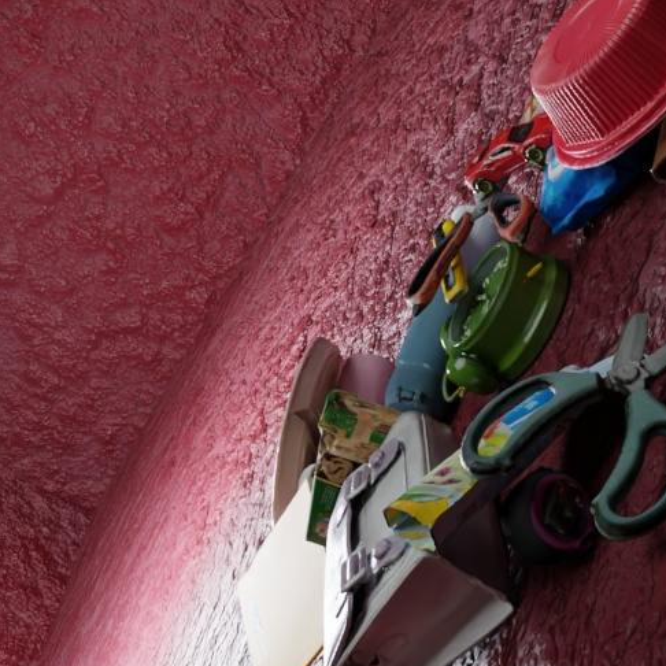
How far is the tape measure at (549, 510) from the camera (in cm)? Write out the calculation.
Opposite edges: (542, 466), (542, 565)
Real size parallel to the image plane ≈ 6.2 cm
Size in pixels = 565 − 466 = 99 px
Focal length ≈ 1260 px
Distance = focal length × real size / size in pixels = 1260 × 6.2 / 99 = 78.9 cm
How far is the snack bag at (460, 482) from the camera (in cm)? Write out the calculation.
Opposite edges: (408, 544), (611, 357)
Real size parallel to the image plane ≈ 18.4 cm
Size in pixels = √((611 − 408)² + (544 − 357)²) = 276 px
Distance = focal length × real size / size in pixels = 1260 × 18.4 / 276 = 84.0 cm
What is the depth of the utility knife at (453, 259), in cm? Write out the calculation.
Opposite edges: (466, 212), (459, 297)
Real size parallel to the image plane ≈ 7.8 cm
Size in pixels = √((466 − 459)² + (297 − 212)²) = 85 px
Distance = focal length × real size / size in pixels = 1260 × 7.8 / 85 = 115.6 cm
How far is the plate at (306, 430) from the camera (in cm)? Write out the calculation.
Opposite edges: (326, 339), (276, 521)
Real size parallel to the image plane ≈ 19.9 cm
Size in pixels = √((326 − 276)² + (521 − 339)²) = 189 px
Distance = focal length × real size / size in pixels = 1260 × 19.9 / 189 = 132.7 cm
